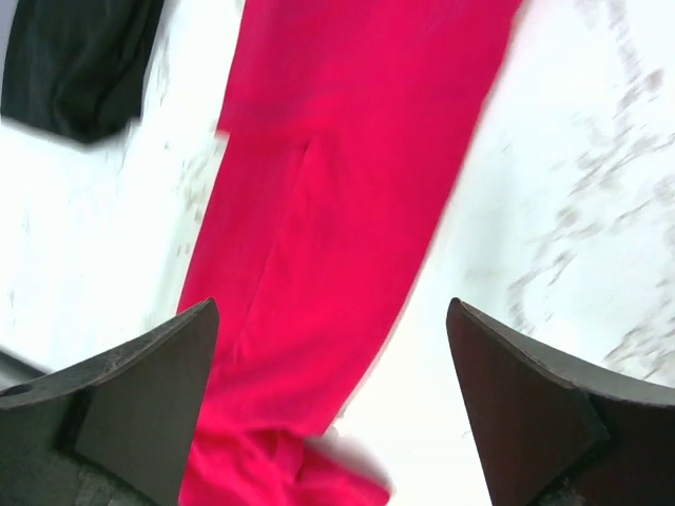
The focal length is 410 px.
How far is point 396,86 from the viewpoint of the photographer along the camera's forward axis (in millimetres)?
336

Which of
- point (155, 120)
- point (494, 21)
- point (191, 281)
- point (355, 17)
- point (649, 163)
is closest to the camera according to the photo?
point (649, 163)

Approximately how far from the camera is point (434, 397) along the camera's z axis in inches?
12.62

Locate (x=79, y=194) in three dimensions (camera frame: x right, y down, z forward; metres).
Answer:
(-0.295, -0.069, 0.471)

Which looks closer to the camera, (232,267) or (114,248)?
(232,267)

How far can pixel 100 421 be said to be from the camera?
76 millimetres

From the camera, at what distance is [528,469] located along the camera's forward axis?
87mm

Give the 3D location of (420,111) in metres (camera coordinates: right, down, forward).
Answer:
(0.067, -0.114, 0.327)

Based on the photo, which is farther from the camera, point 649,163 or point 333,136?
point 333,136

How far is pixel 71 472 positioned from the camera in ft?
0.223

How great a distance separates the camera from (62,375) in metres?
0.084

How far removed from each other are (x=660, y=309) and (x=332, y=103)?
28.8cm

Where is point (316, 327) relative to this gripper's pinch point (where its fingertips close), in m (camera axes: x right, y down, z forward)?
(-0.014, 0.041, 0.201)

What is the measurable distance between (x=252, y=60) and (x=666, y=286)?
38.0 cm

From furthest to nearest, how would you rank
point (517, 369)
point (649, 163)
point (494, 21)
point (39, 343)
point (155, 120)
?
point (39, 343) > point (155, 120) > point (494, 21) > point (649, 163) > point (517, 369)

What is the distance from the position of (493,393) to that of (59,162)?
1.801ft

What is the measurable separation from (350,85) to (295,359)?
23.9 centimetres

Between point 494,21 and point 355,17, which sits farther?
point 355,17

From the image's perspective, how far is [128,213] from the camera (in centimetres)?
44.3

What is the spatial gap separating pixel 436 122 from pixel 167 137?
0.909ft

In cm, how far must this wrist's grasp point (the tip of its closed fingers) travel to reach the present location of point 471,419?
5.8

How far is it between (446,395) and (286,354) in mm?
136

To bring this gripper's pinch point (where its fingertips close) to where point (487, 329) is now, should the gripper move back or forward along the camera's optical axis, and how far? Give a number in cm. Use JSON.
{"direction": "back", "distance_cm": 3.7}

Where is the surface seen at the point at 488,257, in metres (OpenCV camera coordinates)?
(0.116, 0.003, 0.311)

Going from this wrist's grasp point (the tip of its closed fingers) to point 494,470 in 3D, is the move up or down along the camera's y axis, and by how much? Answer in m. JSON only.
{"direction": "down", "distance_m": 0.036}

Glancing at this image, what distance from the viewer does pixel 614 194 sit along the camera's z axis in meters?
0.284

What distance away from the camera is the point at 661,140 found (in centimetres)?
27.5
